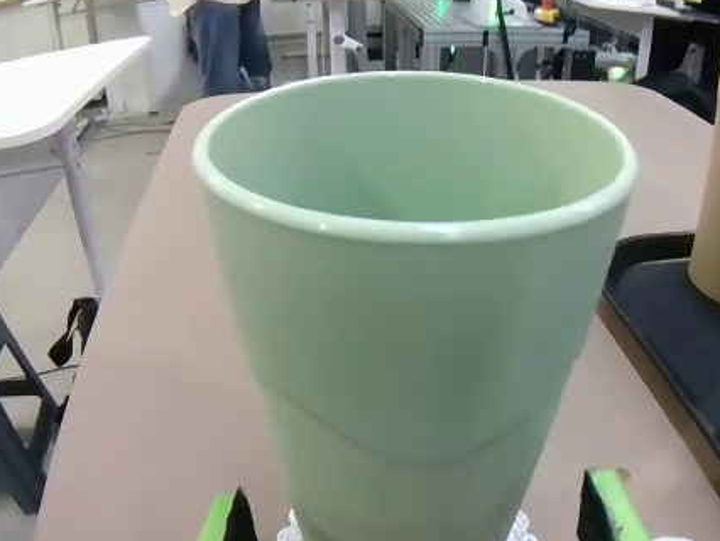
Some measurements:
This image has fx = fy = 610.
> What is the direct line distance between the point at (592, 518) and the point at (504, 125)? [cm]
Approx. 9.6 centimeters.
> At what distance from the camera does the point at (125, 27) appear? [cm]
Approx. 322.9 centimeters.
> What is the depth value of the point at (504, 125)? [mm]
Approx. 148 millimeters.
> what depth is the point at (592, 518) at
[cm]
Approx. 11.9 centimeters.
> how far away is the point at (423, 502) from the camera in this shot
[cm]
Approx. 12.5 centimeters.
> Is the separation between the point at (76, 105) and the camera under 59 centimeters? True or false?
False.
